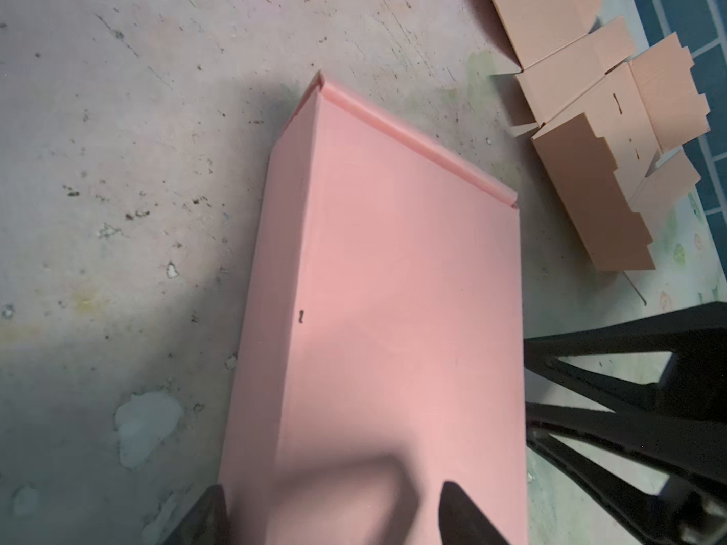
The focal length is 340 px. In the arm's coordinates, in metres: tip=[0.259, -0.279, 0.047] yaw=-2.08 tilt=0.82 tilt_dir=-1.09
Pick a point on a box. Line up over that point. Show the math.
Box: at (384, 284)
Spot straight below the gripper: (328, 500)
Error right in the picture ≈ 0.016 m
Error up in the picture ≈ 0.057 m
Picture right, in the arm's axes = (cos(yaw), sin(yaw)) = (cos(-2.08), sin(-2.08)) = (-0.487, -0.873)
Picture up, in the arm's axes = (-sin(yaw), cos(yaw)) = (0.873, -0.487)
Move = error right × picture right + error up × picture up = 0.016 × (-0.487, -0.873) + 0.057 × (0.873, -0.487) = (0.042, -0.042) m
Goal = tip + move = (0.259, -0.279) + (0.042, -0.042) = (0.301, -0.321) m
Distance to move = √(0.042² + (-0.042)²) = 0.059 m
Lined up before moving (within 0.02 m)? 0.059 ≥ 0.02, so no
